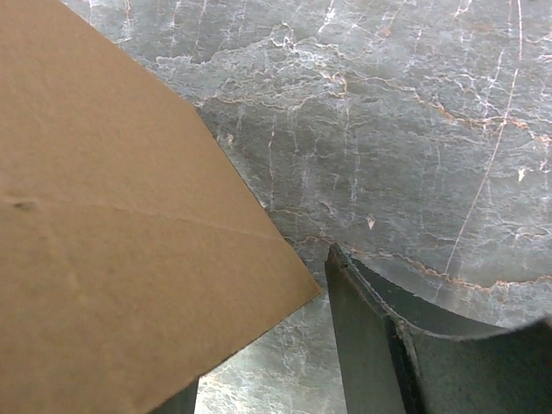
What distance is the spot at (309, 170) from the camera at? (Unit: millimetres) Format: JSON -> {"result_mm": 162}
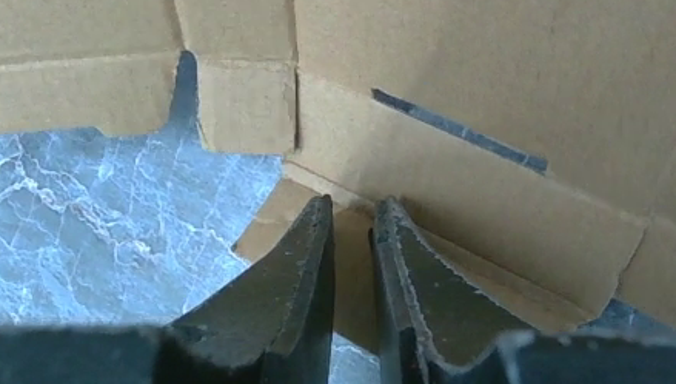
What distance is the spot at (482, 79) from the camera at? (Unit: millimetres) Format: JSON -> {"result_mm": 120}
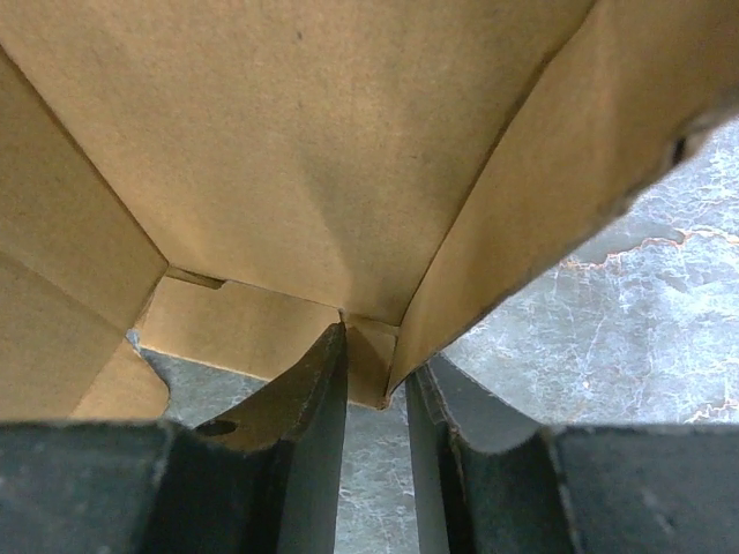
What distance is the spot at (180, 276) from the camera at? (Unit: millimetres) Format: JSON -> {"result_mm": 165}
